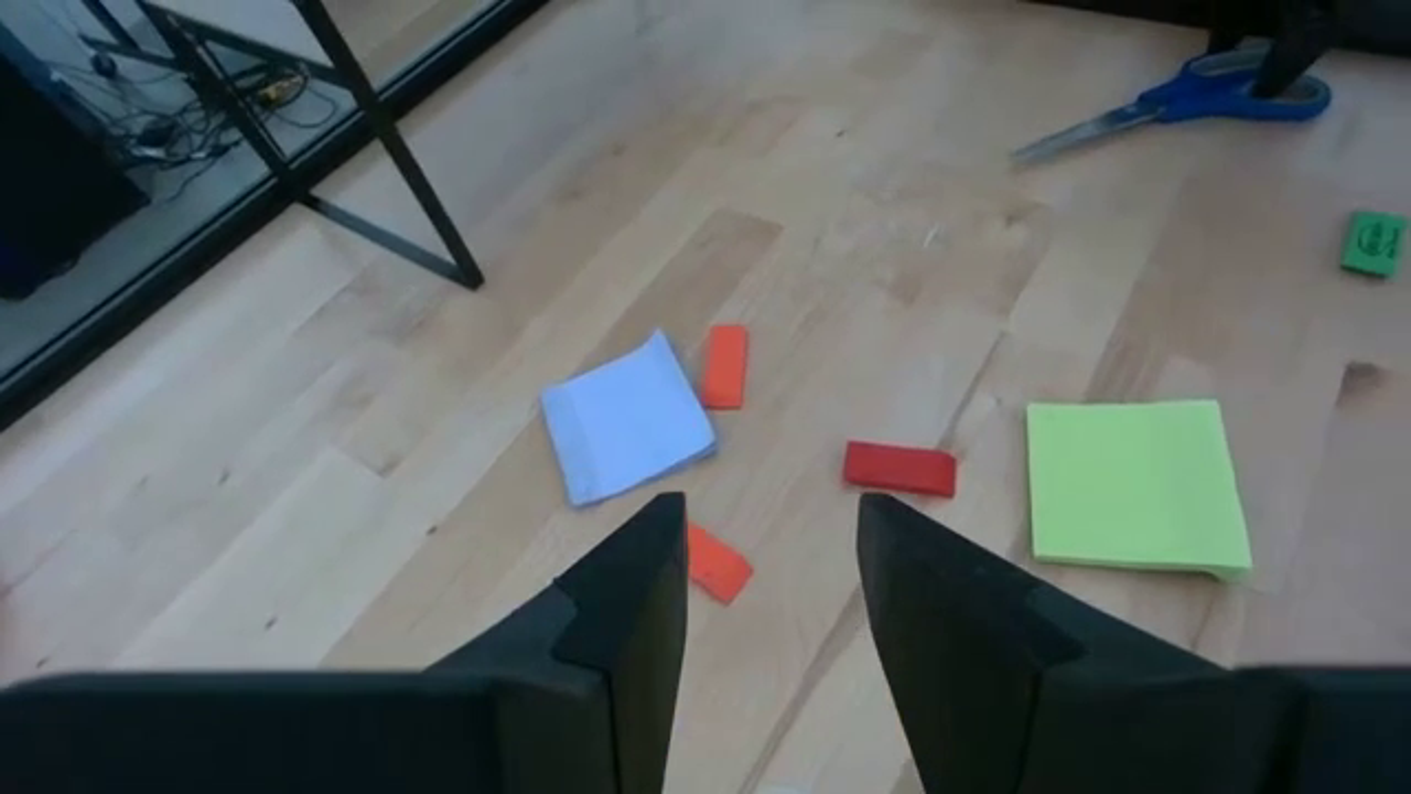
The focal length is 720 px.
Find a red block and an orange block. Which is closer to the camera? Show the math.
Red block: pixel (909, 470), depth ≈ 32.1 cm
Orange block: pixel (728, 345), depth ≈ 37.9 cm
Compare the depths: 32.1 < 37.9
Closer to the camera: red block
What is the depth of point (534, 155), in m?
0.512
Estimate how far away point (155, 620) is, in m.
0.345
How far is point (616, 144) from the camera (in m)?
0.504
